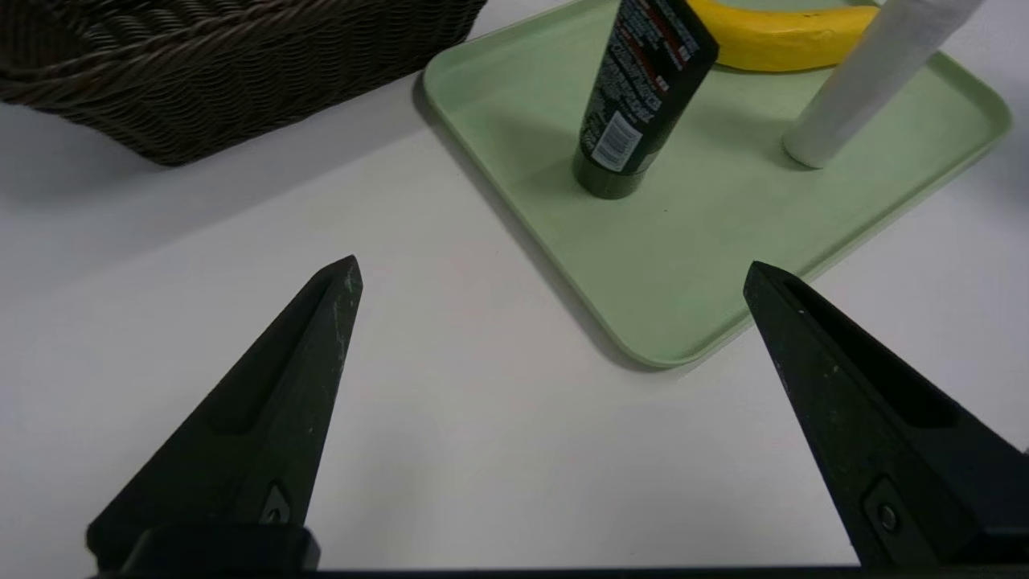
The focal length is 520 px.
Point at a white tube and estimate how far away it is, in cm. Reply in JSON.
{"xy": [912, 26], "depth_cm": 26.7}
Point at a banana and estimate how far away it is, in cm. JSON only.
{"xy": [769, 41], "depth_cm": 37.0}
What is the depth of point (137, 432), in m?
0.254
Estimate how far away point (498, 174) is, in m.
0.337
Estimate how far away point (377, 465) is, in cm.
25.6
